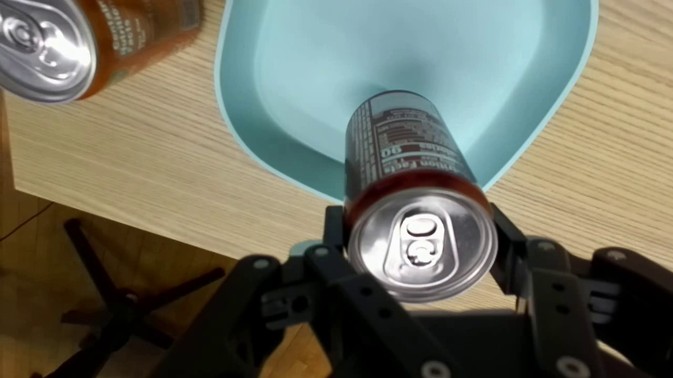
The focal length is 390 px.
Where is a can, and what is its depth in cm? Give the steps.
Position in the image: (419, 211)
Edges: (349, 231), (468, 166)
Apparent size = sqrt((468 - 349)**2 + (231 - 166)**2) = 136 px
Actual size ~ 5.1 cm
Distance from the camera = focal length * actual size / apparent size = 390 * 5.1 / 136 = 14.6 cm
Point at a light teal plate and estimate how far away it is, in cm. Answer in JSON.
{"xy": [489, 55], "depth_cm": 22.6}
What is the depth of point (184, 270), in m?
1.38
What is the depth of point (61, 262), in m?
1.45
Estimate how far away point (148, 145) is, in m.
0.28
